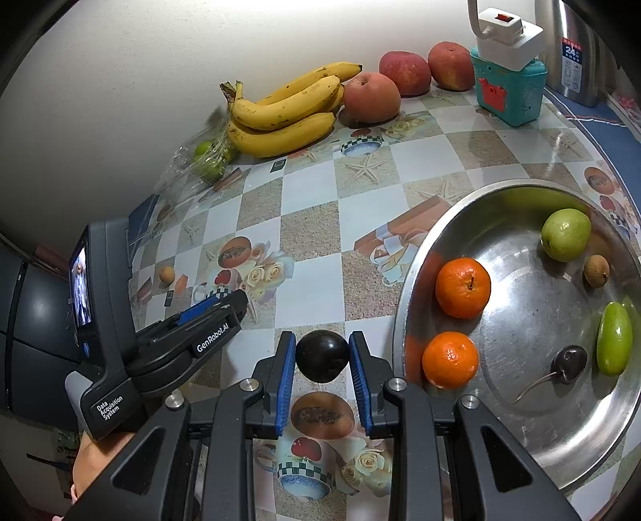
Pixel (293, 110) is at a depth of ten inches.
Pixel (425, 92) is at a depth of ten inches.
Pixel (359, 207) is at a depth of nine inches.
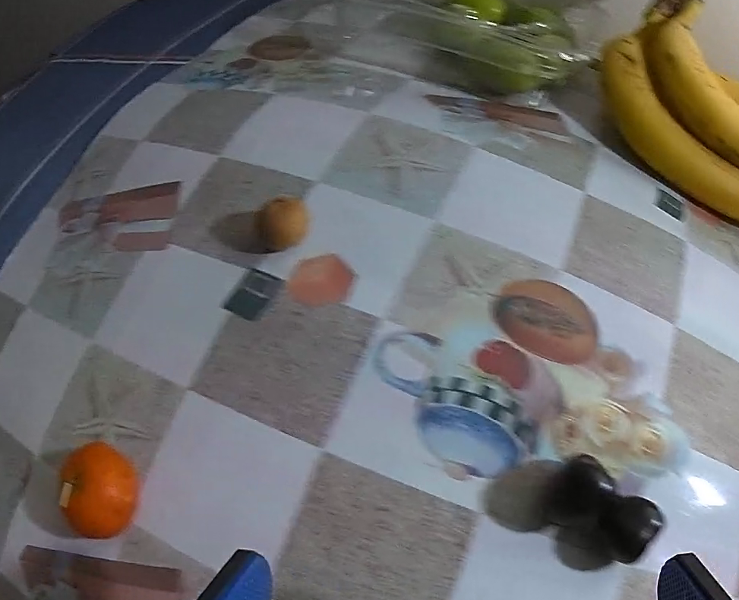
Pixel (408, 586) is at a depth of six inches.
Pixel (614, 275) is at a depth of nine inches.
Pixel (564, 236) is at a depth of nine inches.
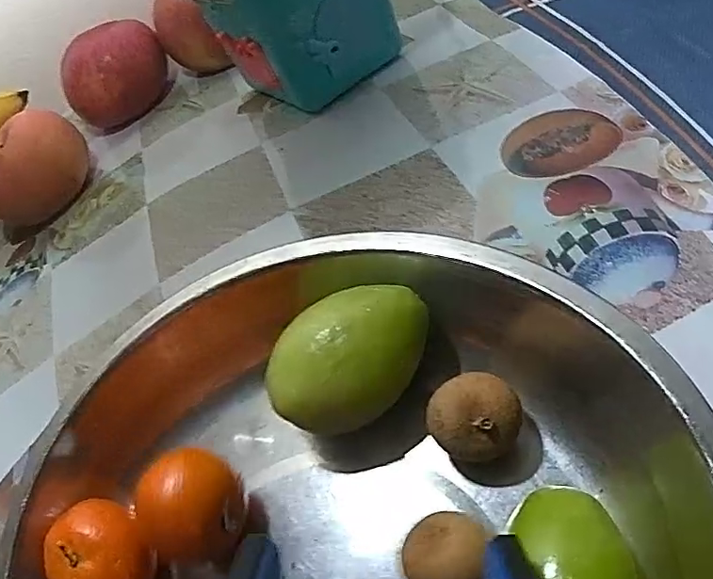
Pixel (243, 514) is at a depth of seven inches.
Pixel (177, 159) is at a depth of twelve inches.
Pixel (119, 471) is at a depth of eight inches.
